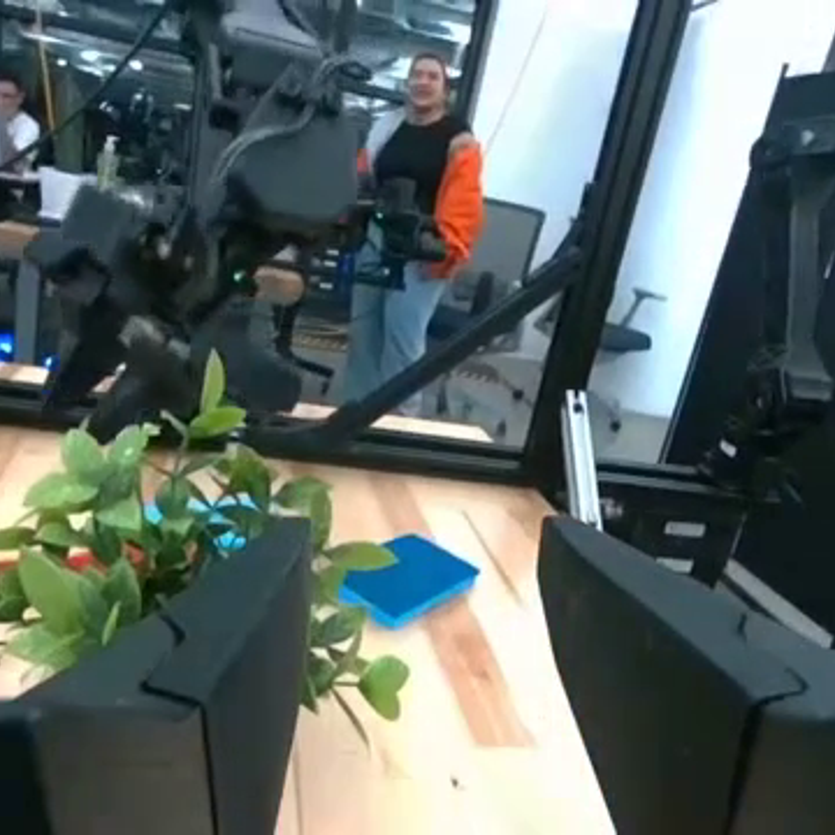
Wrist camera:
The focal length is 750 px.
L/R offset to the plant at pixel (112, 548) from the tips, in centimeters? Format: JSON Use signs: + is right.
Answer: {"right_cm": -9.0}
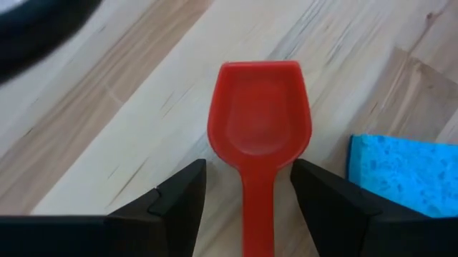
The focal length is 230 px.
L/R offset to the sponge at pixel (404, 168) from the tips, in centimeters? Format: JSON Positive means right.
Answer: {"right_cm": 5.6}
